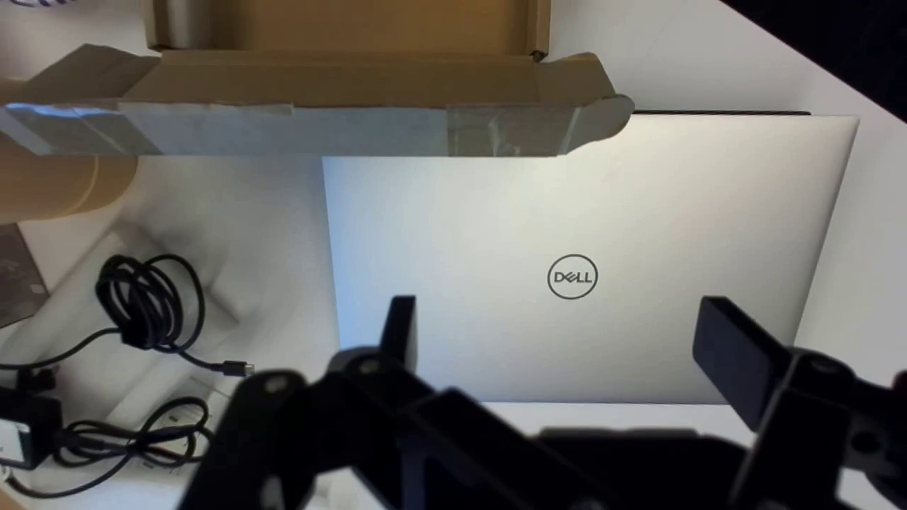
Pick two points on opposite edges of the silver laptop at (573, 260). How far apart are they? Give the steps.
Actual size ≈ 33.6 cm
Edges: (332, 260), (817, 260)
Size in the image = 817 - 332 = 485 px
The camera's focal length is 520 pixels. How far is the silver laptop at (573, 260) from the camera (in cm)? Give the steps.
Distance = focal length · actual size / size in the image = 520 · 33.6 / 485 = 36.0 cm
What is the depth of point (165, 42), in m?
0.326
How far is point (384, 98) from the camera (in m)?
0.238
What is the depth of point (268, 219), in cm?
40.0
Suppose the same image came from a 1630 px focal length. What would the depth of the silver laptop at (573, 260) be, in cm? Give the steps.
Distance = focal length · actual size / size in the image = 1630 · 33.6 / 485 = 112.9 cm
